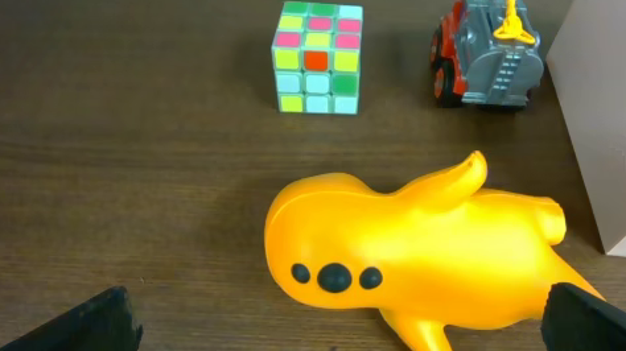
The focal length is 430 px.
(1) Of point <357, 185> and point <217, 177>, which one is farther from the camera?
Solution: point <217, 177>
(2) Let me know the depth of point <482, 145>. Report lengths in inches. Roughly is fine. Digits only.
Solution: 11
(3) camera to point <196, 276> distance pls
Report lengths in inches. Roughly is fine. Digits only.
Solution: 9
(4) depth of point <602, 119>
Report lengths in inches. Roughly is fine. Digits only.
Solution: 10
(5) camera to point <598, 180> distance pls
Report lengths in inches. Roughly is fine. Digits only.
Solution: 10
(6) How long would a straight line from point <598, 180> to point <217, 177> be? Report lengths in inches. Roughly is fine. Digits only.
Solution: 9
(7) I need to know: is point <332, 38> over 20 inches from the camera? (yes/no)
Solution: no
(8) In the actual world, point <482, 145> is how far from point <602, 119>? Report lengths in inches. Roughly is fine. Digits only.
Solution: 3
